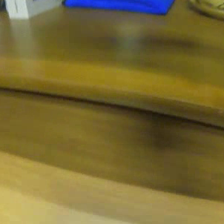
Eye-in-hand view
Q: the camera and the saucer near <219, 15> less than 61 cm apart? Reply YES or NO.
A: YES
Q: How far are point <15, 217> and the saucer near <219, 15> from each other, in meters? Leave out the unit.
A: 0.374
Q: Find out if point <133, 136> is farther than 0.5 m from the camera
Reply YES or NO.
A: NO
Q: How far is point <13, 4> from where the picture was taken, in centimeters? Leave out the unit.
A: 27.0
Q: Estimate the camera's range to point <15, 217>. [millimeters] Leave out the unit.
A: 186
